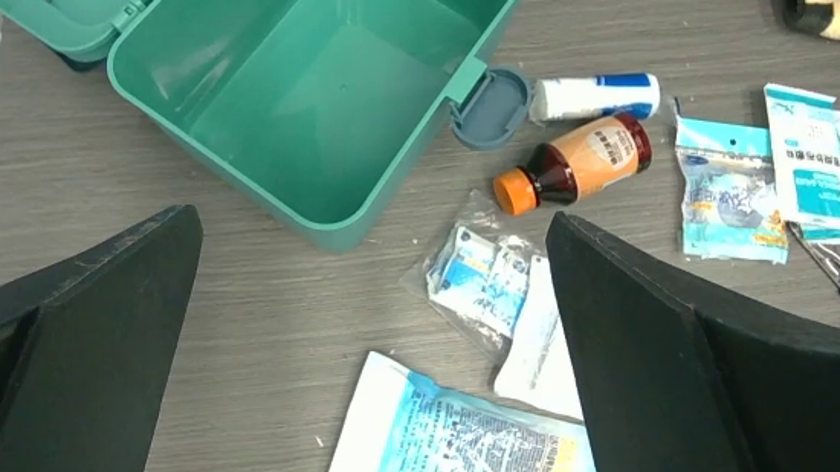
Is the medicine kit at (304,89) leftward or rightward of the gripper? Left.
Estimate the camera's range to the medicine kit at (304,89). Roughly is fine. About 0.43 meters.
